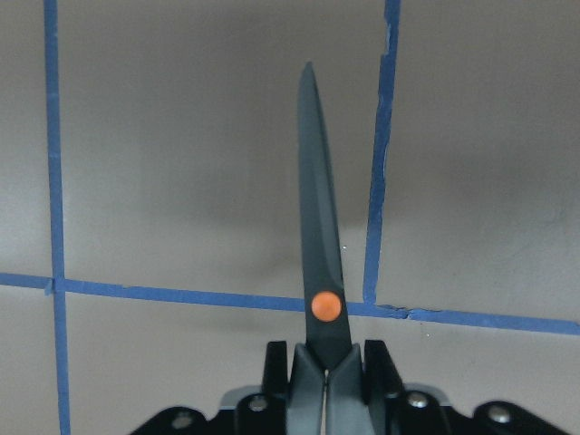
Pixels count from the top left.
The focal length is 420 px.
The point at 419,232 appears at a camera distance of 0.292 m.
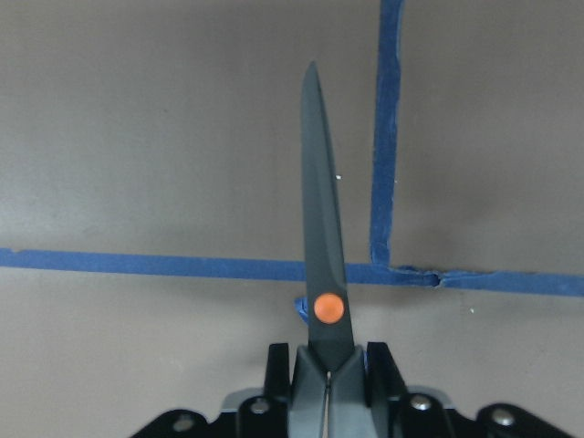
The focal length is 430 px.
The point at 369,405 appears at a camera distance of 0.136 m.
